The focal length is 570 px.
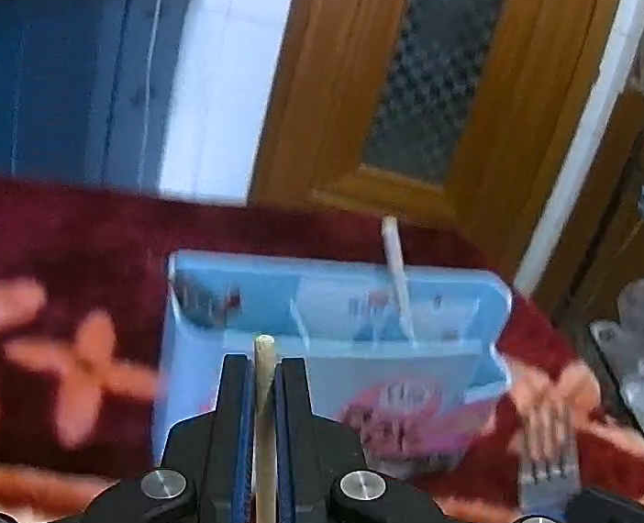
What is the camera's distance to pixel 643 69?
1.145 metres

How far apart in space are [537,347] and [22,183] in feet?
1.609

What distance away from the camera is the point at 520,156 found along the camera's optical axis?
4.970 feet

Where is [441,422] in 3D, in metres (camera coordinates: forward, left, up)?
(0.295, -0.066, -0.087)

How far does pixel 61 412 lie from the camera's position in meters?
0.283

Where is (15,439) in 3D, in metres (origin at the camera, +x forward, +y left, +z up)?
(0.259, 0.160, -0.097)

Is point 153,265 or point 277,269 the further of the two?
point 153,265

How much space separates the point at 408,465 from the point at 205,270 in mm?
159

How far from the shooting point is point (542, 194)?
155.3 cm

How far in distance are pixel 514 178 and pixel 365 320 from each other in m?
1.366

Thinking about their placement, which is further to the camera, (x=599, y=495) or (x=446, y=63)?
(x=446, y=63)

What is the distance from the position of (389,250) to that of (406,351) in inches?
2.60

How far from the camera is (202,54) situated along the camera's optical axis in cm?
153.4

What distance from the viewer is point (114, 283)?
0.394m

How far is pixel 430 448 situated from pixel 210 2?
1474mm

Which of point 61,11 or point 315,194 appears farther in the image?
point 315,194

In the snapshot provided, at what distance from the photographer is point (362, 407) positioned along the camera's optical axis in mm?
263

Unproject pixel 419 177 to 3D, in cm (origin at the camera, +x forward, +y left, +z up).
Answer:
(157.8, -27.8, 23.4)

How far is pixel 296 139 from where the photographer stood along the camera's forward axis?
5.011 feet

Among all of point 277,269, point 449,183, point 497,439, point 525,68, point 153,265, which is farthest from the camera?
point 449,183

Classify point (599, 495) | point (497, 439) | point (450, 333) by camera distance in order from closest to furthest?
point (599, 495) → point (450, 333) → point (497, 439)

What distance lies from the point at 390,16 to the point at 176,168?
80.5cm

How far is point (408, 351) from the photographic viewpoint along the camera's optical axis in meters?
0.250
